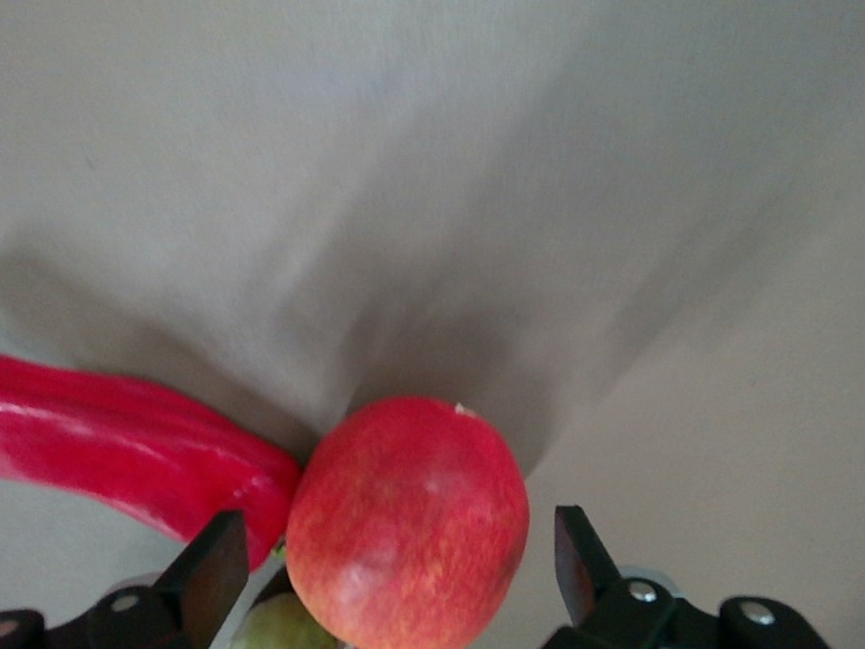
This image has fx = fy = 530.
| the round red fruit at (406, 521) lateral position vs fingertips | Right 0.3 cm. |
